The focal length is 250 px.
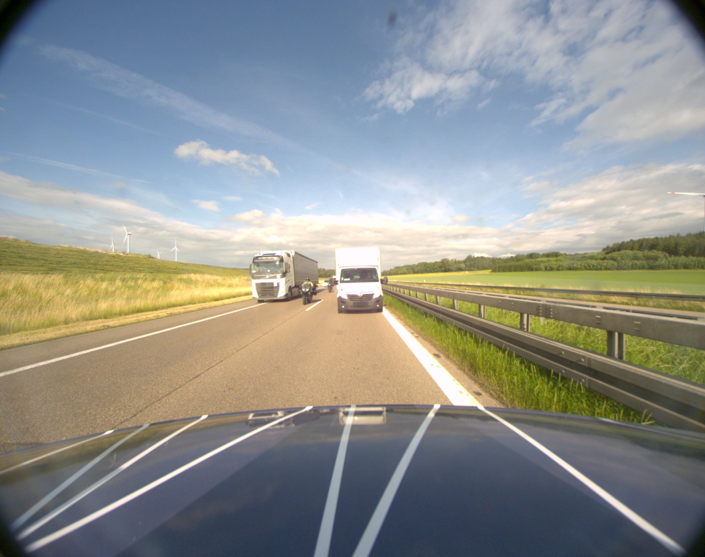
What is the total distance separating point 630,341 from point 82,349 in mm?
10960

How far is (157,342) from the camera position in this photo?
287 inches

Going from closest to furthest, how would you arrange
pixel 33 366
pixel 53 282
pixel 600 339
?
pixel 600 339
pixel 33 366
pixel 53 282

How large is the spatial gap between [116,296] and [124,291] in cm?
460

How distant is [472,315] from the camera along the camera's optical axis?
583 centimetres

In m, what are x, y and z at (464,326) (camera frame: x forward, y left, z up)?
(4.82, -2.16, -0.87)

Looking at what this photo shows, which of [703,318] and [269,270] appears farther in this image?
[269,270]

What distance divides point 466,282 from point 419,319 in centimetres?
3495

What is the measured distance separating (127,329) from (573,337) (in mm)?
13247

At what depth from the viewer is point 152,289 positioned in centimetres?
2683

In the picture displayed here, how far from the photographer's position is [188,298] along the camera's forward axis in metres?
18.9

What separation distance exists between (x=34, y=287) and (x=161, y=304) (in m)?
10.5

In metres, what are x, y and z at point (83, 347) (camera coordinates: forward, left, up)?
(6.98, 7.62, -1.87)

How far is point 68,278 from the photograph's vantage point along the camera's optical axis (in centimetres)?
2402

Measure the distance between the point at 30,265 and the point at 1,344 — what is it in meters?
35.0

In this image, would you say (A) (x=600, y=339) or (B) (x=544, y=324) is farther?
(B) (x=544, y=324)

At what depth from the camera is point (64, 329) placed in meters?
10.0

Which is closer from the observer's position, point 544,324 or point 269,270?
point 544,324

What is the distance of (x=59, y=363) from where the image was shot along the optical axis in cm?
552

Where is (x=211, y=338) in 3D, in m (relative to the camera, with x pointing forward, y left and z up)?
(7.49, 4.32, -1.73)

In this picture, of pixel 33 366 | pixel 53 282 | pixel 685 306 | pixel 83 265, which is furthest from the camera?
pixel 83 265

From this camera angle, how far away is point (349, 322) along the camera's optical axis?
30.5 feet

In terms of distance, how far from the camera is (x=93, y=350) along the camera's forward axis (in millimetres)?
6574
